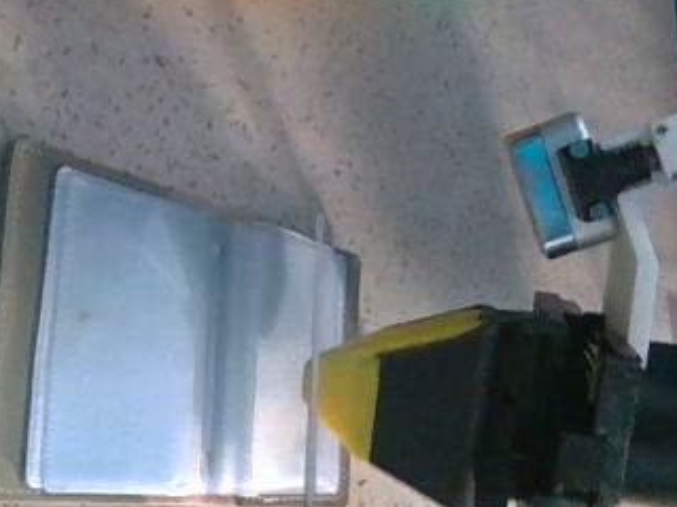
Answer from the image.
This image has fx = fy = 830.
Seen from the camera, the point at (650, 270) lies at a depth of 24.3 centimetres.
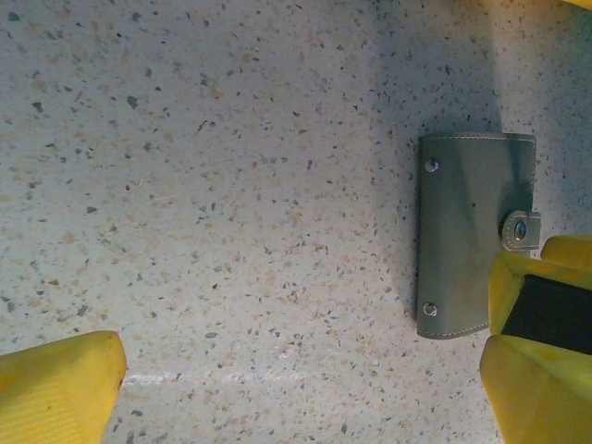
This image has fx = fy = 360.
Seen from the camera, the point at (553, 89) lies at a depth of 23.1 centimetres.
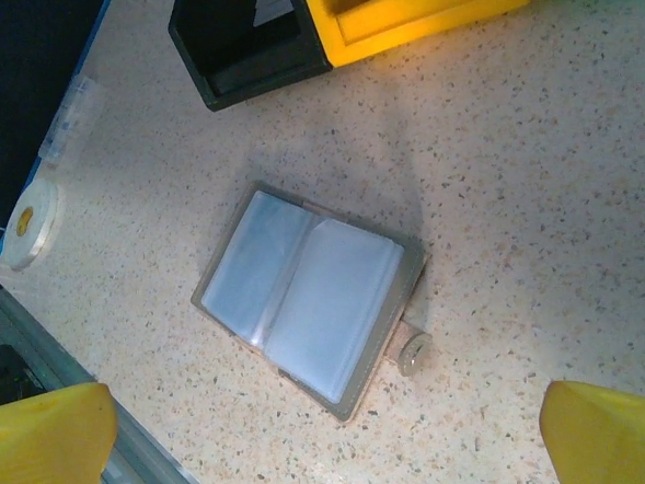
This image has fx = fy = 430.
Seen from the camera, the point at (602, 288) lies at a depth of 18.4 centimetres.
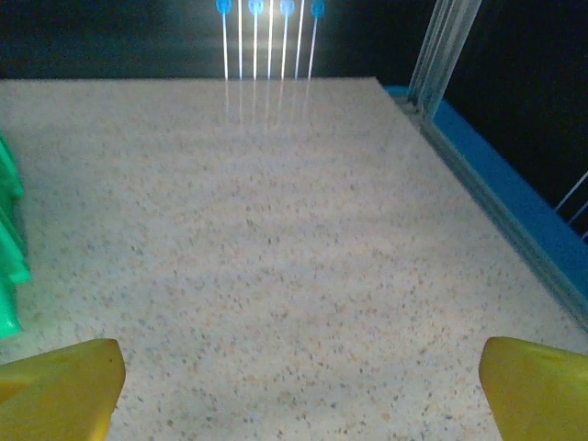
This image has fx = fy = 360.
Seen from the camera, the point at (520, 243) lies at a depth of 32.0 centimetres.
